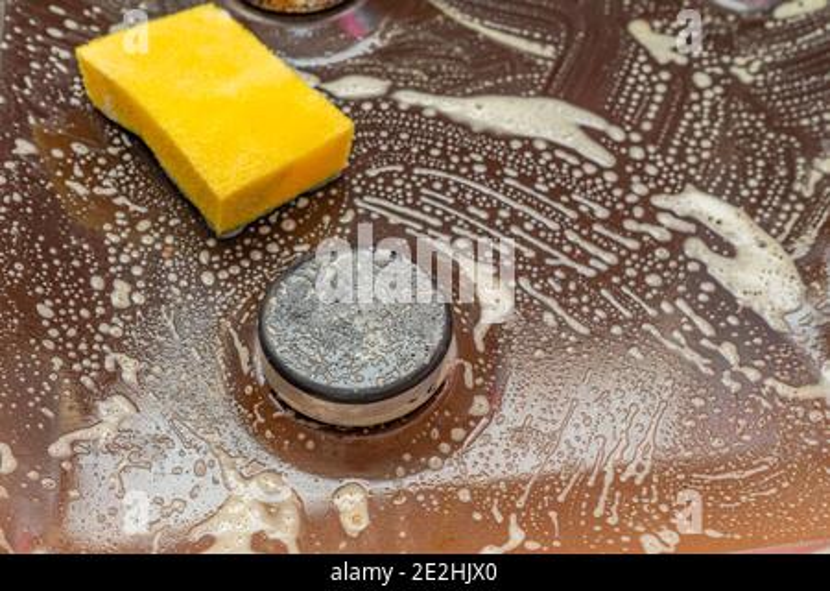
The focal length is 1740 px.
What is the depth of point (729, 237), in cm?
76.8
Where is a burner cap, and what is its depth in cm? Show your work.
Location: (355, 337)
Edge pixels: (259, 335), (452, 337)
Size in pixels = √((452 - 259)² + (337 - 335)²) = 193 px
Physical size ≈ 7.8 cm
Distance from the camera = focal length × physical size / size in pixels = 1740 × 7.8 / 193 = 70.3 cm
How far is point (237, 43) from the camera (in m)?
0.770
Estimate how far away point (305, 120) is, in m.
0.740
